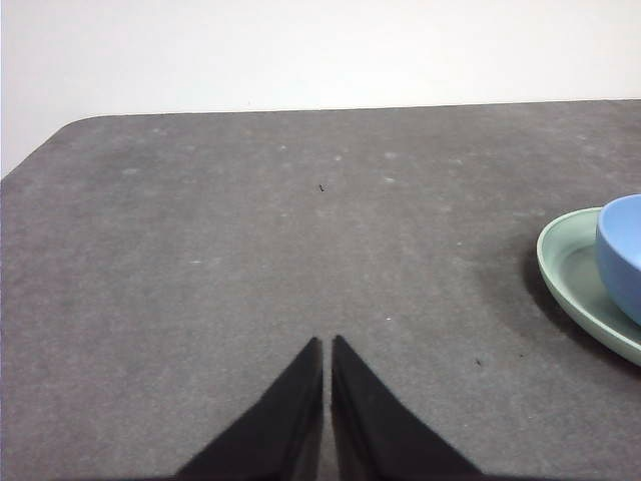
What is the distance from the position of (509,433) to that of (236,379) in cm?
15.0

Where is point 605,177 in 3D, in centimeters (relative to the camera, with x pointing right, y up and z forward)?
(30.1, 6.9, 49.6)

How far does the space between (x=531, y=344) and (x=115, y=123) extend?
60.4cm

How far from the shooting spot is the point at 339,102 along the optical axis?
0.697 metres

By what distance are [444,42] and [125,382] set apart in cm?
61.9

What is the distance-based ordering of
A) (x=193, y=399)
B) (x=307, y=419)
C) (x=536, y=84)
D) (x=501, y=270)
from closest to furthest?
(x=307, y=419), (x=193, y=399), (x=501, y=270), (x=536, y=84)

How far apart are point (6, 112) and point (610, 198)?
0.775 metres

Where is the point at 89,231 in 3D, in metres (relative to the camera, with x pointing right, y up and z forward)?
(-0.208, 0.008, 0.400)

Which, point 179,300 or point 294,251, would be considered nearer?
point 179,300

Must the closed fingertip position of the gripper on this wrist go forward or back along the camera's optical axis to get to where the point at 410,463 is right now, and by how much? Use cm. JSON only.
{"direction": "back", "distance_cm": 5.4}

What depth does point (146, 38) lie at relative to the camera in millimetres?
621

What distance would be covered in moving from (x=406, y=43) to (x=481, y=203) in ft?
1.090

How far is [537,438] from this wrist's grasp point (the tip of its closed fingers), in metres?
0.168

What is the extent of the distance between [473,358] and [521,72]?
57.9 cm

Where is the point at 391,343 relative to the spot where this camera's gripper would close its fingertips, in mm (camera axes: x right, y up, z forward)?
(39, -35, 166)

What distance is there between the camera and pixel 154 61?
637mm

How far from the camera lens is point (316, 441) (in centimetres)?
11.0

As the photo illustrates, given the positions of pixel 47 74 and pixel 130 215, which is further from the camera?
pixel 47 74

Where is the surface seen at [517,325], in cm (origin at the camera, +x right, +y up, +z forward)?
(12.6, -5.6, 30.3)

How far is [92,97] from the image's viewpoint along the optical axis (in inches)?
25.68

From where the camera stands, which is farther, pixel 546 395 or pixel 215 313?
pixel 215 313

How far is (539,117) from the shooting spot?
0.673m

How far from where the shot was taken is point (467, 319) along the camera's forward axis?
308mm

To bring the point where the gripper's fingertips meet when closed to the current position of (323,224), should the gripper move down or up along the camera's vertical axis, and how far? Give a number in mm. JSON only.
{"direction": "up", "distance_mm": 44}

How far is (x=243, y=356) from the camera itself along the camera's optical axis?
27.9 centimetres

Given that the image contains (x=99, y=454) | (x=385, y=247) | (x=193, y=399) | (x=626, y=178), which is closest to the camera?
(x=99, y=454)

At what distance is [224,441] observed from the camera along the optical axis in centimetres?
7.5
